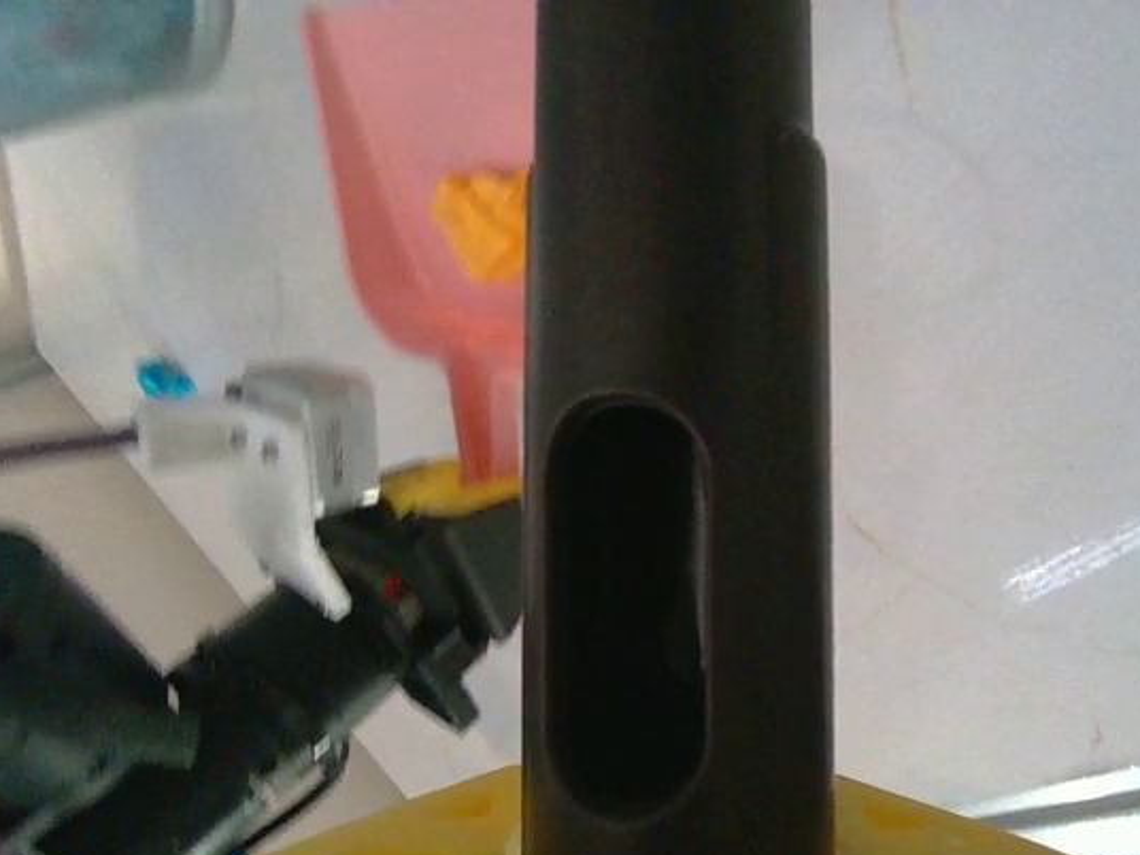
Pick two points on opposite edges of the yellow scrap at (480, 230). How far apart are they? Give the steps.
Actual span ≈ 4.2 cm
Endpoints: (480, 171), (480, 281)
Span in the image = 281 − 171 = 110 px
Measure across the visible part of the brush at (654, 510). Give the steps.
Actual span ≈ 2.1 cm
Endpoints: (524, 510), (830, 510)
Span in the image = 830 − 524 = 306 px
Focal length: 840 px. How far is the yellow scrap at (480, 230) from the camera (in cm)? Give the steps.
Distance from the camera = focal length × actual span / span in the image = 840 × 4.2 / 110 = 32.1 cm
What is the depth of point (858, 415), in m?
0.284
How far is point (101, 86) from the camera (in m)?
0.367
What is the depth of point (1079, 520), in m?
0.254
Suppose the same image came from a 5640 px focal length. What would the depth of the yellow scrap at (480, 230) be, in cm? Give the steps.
Distance from the camera = focal length × actual span / span in the image = 5640 × 4.2 / 110 = 215.3 cm
